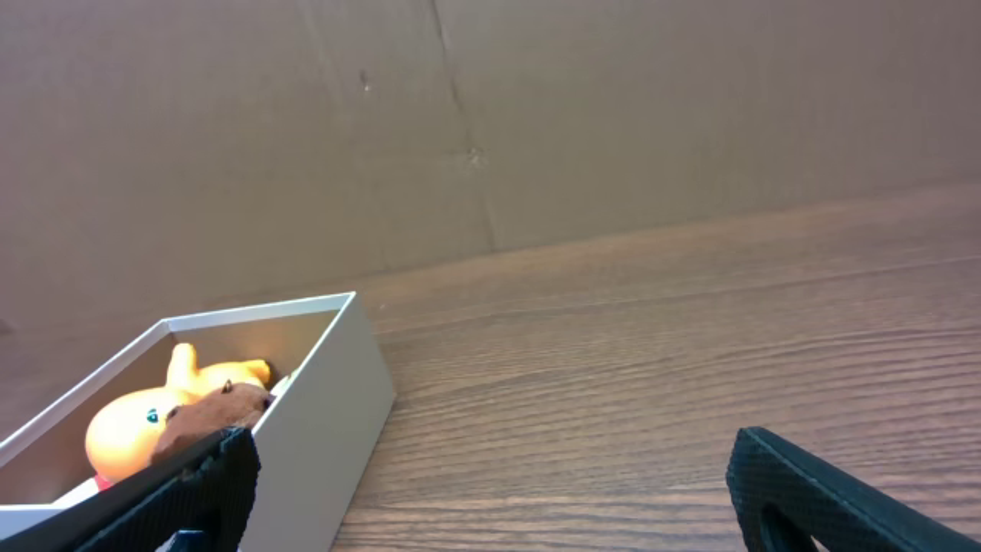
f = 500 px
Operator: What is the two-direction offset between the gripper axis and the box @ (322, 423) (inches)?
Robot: You'd move 4.1 inches left and 5.6 inches down.
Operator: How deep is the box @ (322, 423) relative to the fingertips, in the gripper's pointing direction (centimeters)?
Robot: I'd say 17.0 centimeters.
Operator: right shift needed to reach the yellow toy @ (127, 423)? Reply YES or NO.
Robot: NO.
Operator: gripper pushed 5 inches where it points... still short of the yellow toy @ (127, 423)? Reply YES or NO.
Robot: YES.
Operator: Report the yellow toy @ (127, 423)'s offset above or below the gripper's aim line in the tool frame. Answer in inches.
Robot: You'd move 5.4 inches down.
